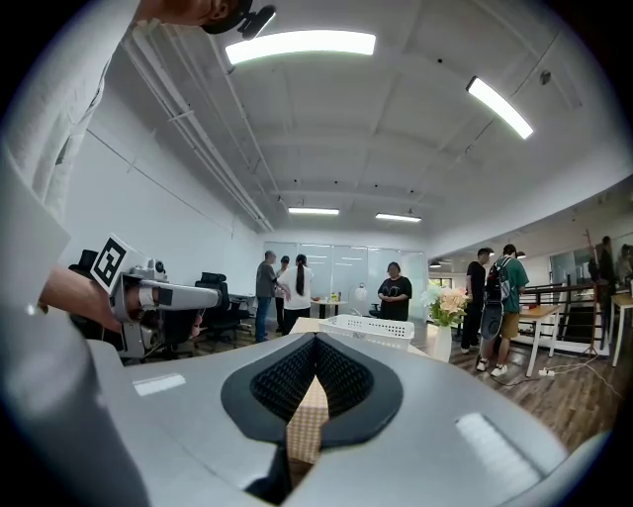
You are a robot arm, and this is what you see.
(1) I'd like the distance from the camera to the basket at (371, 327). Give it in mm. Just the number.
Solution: 658
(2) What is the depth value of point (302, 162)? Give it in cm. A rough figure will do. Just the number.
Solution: 301
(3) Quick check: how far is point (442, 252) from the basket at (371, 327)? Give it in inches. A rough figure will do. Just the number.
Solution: 179
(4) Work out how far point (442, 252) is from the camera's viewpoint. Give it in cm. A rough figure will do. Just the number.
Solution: 361
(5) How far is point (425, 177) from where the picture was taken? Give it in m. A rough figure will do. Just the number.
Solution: 2.97
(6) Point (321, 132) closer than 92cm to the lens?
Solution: No.
